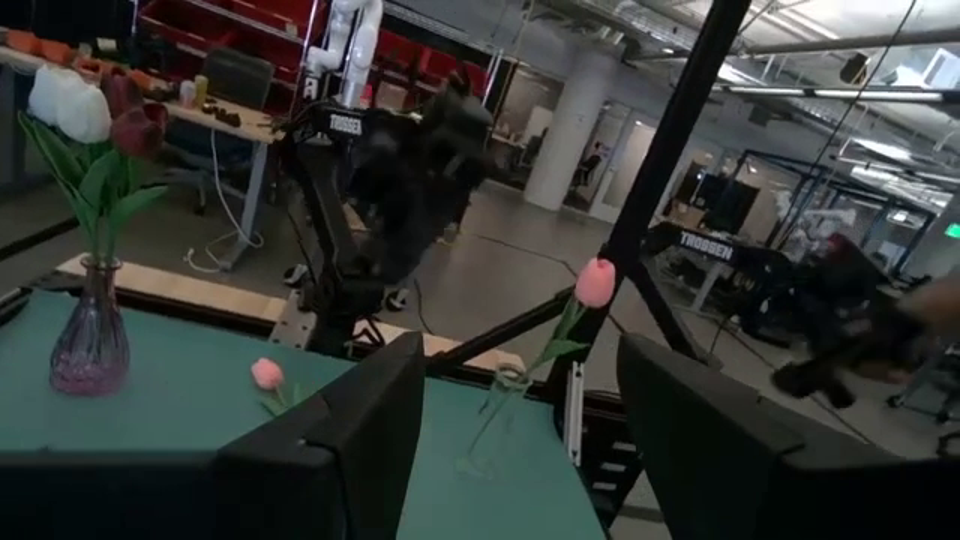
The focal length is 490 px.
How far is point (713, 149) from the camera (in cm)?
534.2
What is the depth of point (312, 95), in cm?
251.5
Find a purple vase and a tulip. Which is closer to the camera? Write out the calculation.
Purple vase: pixel (92, 351), depth ≈ 50.6 cm
Tulip: pixel (597, 275), depth ≈ 45.2 cm
Comparison: 45.2 < 50.6
Closer: tulip
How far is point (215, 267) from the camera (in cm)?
270.3
